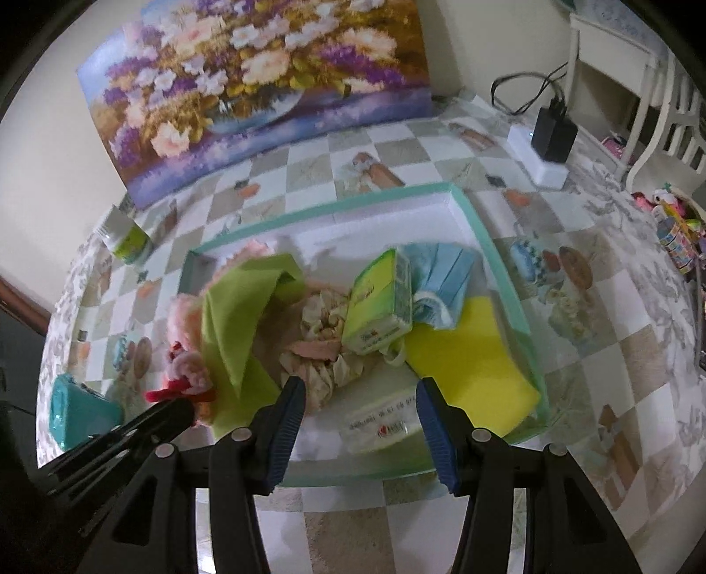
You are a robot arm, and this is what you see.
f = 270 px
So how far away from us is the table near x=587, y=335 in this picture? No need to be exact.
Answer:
18 cm
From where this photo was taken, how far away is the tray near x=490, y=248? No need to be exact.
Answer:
20 cm
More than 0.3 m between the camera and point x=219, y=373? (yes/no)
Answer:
no
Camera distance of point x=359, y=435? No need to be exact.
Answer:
12 cm
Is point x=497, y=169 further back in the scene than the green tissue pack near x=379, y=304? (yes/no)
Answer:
yes
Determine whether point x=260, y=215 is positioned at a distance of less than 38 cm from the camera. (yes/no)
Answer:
yes
